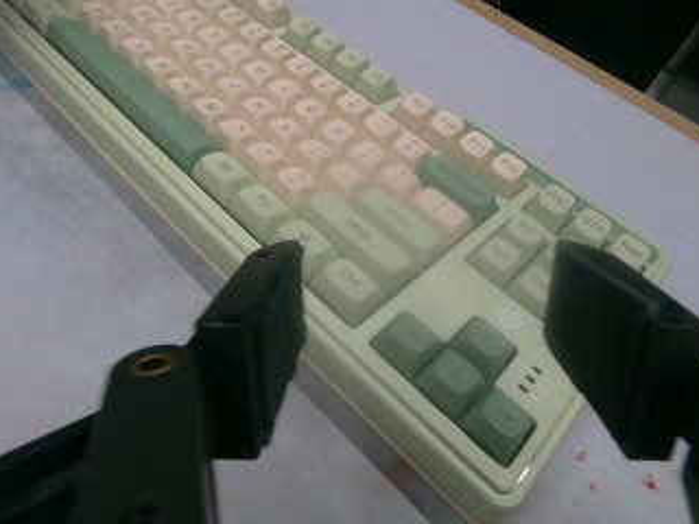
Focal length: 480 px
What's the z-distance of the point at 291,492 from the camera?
Looks like 14.5cm.
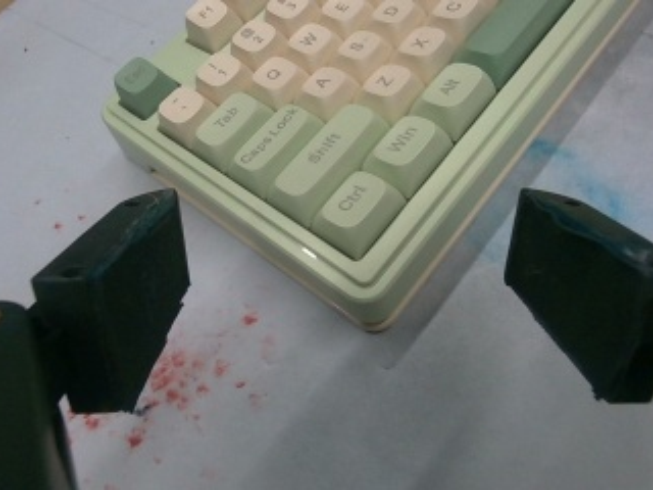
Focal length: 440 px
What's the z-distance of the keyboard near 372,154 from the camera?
Looks like 12.8cm.
